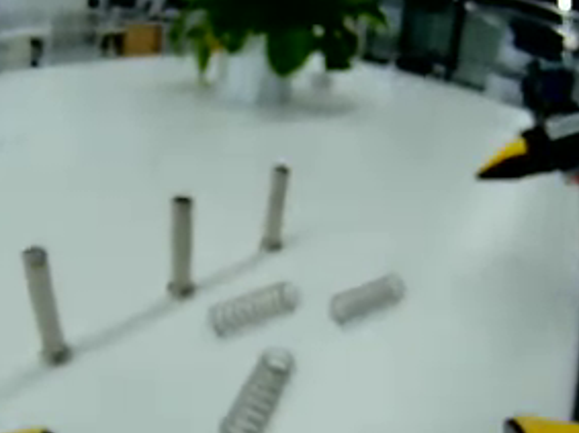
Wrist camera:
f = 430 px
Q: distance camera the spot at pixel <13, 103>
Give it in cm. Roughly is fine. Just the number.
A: 60
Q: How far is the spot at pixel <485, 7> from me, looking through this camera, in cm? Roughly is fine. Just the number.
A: 471
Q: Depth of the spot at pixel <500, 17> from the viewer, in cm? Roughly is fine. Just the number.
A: 463
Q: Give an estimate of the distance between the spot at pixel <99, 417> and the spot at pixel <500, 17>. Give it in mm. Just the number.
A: 5877
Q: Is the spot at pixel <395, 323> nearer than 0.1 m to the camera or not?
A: No.
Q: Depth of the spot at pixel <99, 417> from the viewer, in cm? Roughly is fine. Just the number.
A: 15
